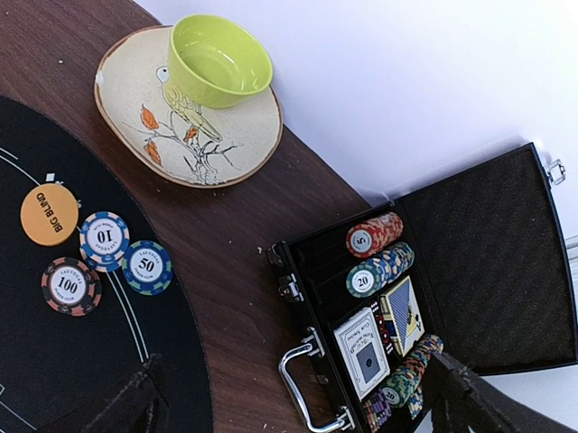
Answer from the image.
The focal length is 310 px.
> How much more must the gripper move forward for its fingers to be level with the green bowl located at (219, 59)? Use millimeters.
284 millimeters
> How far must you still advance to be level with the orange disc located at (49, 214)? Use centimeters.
10.2 centimeters
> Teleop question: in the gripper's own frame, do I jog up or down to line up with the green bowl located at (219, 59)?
up
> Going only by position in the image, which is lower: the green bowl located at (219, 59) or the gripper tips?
the gripper tips
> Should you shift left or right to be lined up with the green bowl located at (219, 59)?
left
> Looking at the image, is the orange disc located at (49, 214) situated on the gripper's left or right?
left
